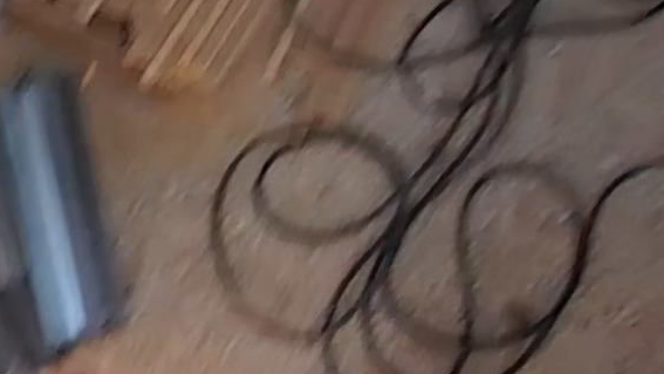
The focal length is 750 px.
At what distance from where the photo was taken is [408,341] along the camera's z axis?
3.684 ft

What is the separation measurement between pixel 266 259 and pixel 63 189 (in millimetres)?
339

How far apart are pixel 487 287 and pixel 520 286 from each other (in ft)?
0.16

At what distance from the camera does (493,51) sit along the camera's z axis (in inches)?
49.48

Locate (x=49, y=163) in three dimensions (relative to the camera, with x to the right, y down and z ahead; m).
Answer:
(-0.446, -0.039, 1.221)

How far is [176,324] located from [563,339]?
1.896ft

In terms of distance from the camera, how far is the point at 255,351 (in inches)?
44.78

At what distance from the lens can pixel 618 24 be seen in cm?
126.5

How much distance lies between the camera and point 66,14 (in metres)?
1.29

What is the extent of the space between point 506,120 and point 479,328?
0.34m

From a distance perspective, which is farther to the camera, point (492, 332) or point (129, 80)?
point (129, 80)

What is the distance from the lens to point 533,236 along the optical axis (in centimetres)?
116.2

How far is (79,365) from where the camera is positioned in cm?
112.5

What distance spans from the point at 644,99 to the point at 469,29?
0.31 meters

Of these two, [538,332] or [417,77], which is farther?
[417,77]

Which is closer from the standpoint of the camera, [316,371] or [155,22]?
[316,371]

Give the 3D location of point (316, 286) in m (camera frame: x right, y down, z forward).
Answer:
(-0.022, 0.150, 1.155)

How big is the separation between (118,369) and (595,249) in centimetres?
73.0

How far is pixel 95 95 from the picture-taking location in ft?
4.17

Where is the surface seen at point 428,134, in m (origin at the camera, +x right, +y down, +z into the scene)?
(0.157, -0.086, 1.215)

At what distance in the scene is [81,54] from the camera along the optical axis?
1.28m
